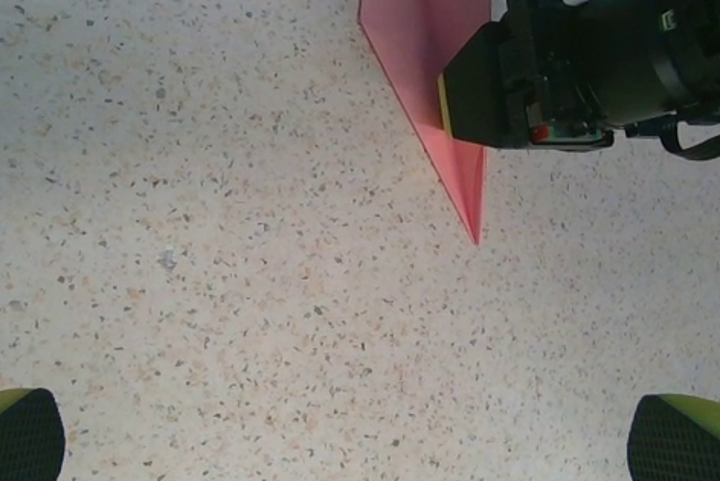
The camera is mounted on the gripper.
<question>How far is the pink paper near x=424, y=5 from the end of the gripper fingers?</question>
<answer>Approx. 30.1 centimetres.</answer>
